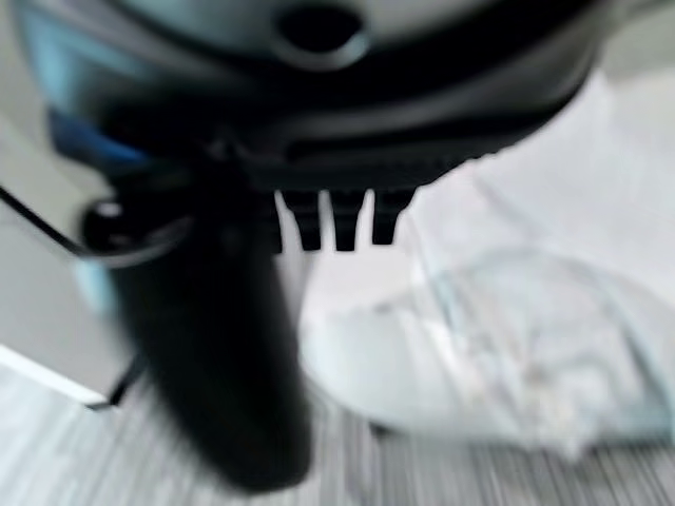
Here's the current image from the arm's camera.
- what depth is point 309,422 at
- 10.1 cm
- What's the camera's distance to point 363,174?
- 6.7 cm
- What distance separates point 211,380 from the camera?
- 7.0 cm
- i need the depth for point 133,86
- 5.1 cm
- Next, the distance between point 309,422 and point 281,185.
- 7.5 cm
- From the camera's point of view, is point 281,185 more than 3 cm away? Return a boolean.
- true
